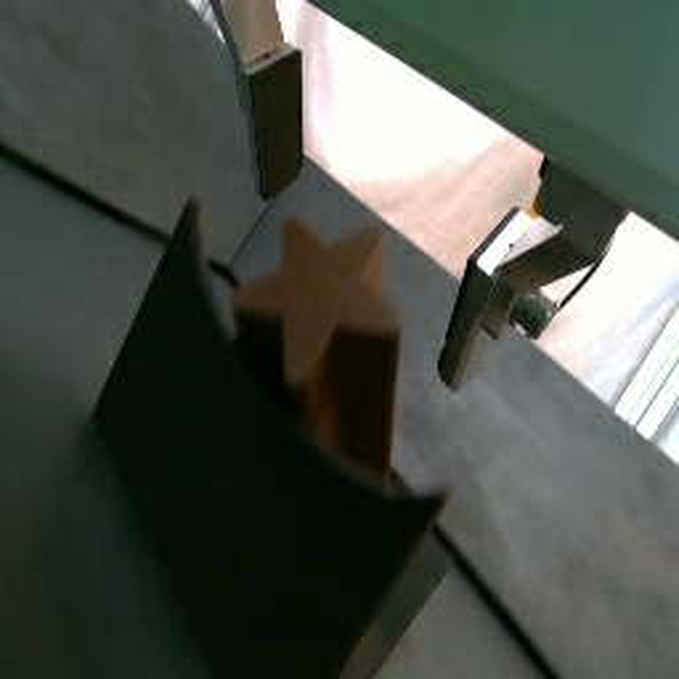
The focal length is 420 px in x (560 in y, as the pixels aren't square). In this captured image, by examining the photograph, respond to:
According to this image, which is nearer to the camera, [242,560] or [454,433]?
[242,560]

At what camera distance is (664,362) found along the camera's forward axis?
1.443 feet

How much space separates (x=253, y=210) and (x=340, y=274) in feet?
1.284

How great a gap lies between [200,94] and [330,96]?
26.2 cm

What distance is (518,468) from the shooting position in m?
0.340

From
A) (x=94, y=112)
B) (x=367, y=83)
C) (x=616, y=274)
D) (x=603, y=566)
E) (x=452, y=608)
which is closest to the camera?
(x=452, y=608)

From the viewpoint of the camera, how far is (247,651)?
0.115 meters

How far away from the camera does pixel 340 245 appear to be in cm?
14.0

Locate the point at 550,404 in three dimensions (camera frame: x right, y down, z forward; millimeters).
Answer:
(201, 43, 378)

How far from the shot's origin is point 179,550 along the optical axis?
0.132 m

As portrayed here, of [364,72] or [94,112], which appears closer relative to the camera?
[94,112]

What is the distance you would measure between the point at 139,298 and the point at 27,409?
13.5 cm

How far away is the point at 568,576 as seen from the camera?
29.4 centimetres

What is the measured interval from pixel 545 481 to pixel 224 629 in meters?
0.297

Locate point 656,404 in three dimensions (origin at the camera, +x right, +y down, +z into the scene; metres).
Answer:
(0.339, 0.048, 0.428)

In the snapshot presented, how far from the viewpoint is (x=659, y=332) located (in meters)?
0.451

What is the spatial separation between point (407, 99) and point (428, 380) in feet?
1.188

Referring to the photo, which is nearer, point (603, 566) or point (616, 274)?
point (603, 566)

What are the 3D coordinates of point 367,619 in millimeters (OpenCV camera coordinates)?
(9, 50, 100)

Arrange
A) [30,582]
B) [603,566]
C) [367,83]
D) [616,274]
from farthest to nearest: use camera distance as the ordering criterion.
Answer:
[367,83] > [616,274] > [603,566] > [30,582]

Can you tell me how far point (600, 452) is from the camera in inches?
13.93

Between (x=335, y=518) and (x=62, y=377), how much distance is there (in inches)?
4.98

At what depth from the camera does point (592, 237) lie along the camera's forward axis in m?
0.089
